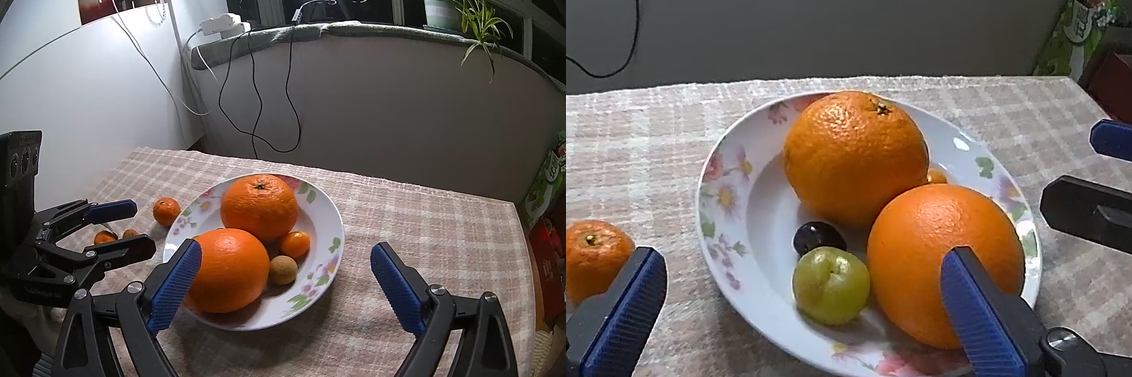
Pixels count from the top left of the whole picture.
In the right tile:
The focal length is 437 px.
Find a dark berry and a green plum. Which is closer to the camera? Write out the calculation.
Dark berry: at (816, 237), depth ≈ 20.0 cm
Green plum: at (832, 286), depth ≈ 16.6 cm
Compare the depths: 16.6 < 20.0
Closer: green plum
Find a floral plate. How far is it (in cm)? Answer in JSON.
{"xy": [727, 176], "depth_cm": 21.1}
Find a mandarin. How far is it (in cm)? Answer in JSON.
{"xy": [589, 258], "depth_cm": 15.9}
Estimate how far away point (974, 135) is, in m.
0.320
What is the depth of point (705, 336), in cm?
17.5
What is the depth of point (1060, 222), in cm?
12.7
